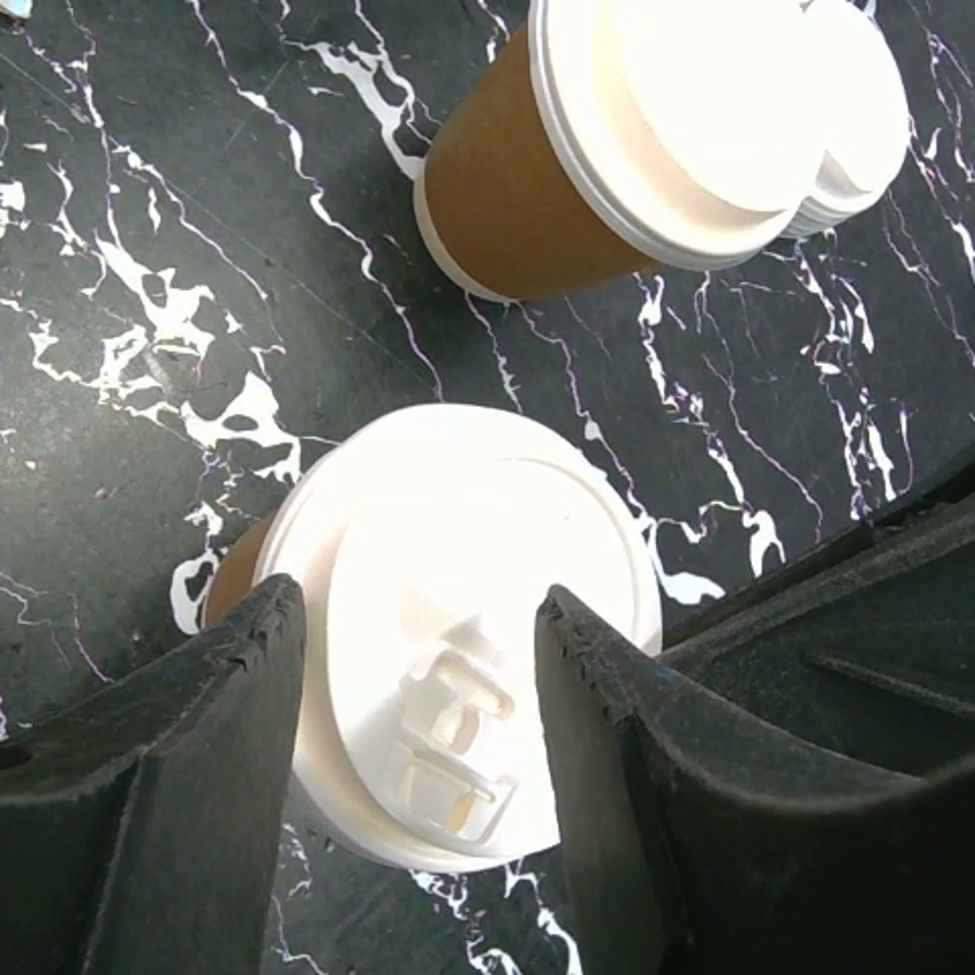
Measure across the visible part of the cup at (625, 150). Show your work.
Real span ≈ 10.7 cm
Opposite edges: (431, 150), (821, 150)
Span in the image = 821 - 431 = 390 px
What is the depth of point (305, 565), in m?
0.147
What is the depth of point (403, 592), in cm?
14.7
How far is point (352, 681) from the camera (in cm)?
14.3
